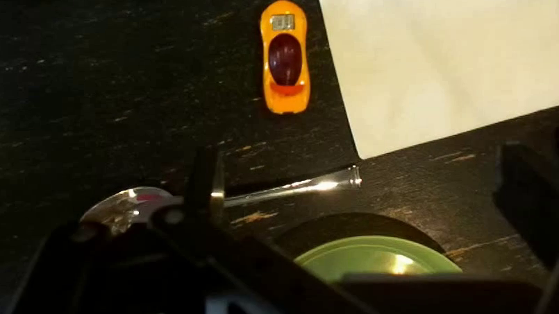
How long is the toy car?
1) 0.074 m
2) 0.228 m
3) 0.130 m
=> 1
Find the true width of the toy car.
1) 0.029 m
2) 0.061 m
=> 1
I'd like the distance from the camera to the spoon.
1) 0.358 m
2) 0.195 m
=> 1
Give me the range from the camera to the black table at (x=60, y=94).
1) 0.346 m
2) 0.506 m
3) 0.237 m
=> 1
